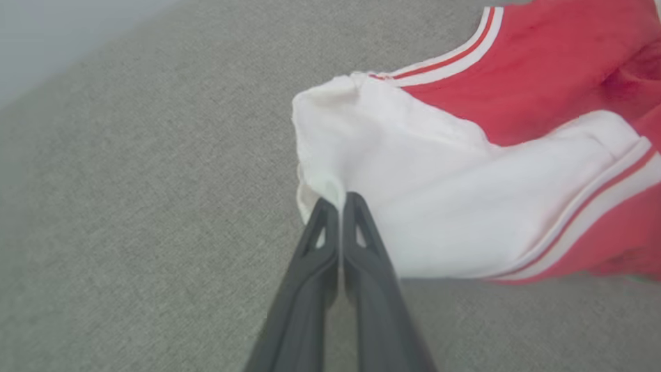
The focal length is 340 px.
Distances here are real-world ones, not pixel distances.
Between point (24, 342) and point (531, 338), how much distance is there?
10.30 inches

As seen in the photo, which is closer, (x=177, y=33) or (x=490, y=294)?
(x=490, y=294)

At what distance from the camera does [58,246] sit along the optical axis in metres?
0.20

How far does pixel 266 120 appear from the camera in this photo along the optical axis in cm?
23.1

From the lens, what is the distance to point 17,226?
0.22 meters

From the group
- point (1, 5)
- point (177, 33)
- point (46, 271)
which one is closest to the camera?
point (46, 271)

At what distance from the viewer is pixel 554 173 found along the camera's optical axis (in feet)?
0.42

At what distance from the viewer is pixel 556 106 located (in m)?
0.20

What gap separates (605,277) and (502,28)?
0.585 feet

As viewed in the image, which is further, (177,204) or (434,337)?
(177,204)

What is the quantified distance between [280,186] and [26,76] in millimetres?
408

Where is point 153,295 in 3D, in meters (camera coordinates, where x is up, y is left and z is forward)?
(-0.057, 0.093, 0.185)

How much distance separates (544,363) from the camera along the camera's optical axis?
0.16m

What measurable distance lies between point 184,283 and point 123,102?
156mm

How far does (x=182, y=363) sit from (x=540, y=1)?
336 mm

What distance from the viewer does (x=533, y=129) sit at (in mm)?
190

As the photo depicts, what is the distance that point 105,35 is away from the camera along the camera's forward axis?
0.44 m

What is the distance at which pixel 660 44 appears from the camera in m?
0.22

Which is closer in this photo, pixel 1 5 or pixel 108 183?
pixel 108 183

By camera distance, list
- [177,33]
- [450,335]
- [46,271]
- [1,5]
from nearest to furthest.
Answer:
[450,335] → [46,271] → [177,33] → [1,5]

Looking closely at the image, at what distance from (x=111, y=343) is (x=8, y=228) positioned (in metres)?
0.11

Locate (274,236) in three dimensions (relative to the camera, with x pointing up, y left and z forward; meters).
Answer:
(-0.028, 0.031, 0.193)

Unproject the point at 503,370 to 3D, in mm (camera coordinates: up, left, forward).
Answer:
(-90, -84, 159)
